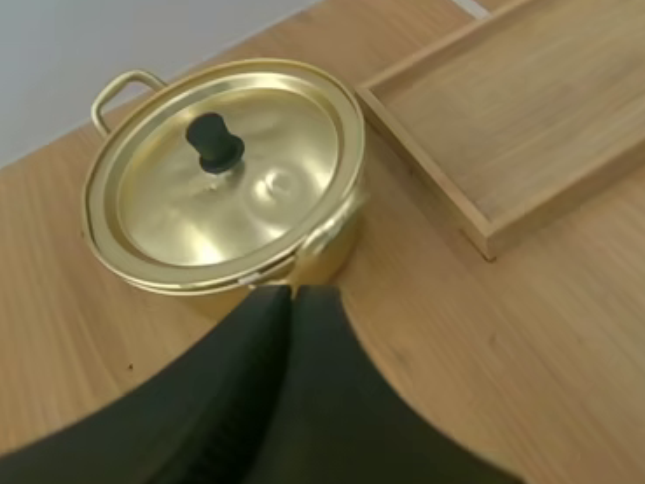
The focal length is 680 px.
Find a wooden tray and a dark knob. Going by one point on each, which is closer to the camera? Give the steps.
Wooden tray: pixel (540, 102), depth ≈ 45.5 cm
Dark knob: pixel (222, 149), depth ≈ 37.9 cm
Depths: 37.9 < 45.5
Closer: dark knob
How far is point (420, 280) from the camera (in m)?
0.40
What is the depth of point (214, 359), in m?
0.09
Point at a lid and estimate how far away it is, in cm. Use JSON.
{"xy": [207, 189], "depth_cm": 37.5}
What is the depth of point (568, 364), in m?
0.34
